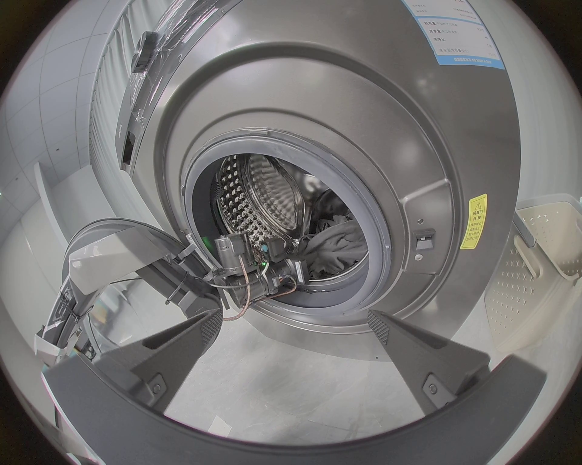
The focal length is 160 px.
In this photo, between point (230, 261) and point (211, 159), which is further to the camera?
point (230, 261)

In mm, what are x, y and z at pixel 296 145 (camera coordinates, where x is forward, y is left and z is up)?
(117, -5, 70)

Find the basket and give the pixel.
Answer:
(546, 254)

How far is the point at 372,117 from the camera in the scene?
85 mm

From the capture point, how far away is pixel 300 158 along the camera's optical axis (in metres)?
0.121

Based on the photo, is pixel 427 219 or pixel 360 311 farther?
pixel 360 311

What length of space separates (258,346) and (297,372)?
0.215 m

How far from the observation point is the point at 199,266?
1.031 ft

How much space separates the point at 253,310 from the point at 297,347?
0.275 m

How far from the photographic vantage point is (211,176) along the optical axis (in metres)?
0.218

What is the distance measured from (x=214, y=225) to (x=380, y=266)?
0.302m

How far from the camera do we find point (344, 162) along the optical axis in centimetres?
11.4

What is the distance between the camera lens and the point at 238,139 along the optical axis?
0.129 meters

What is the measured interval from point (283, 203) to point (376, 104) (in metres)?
0.451

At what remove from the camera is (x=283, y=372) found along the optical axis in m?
0.440

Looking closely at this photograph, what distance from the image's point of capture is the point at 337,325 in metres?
0.280

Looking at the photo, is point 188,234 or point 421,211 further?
point 188,234

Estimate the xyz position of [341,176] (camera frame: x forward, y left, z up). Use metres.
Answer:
(0.118, -0.040, 0.044)
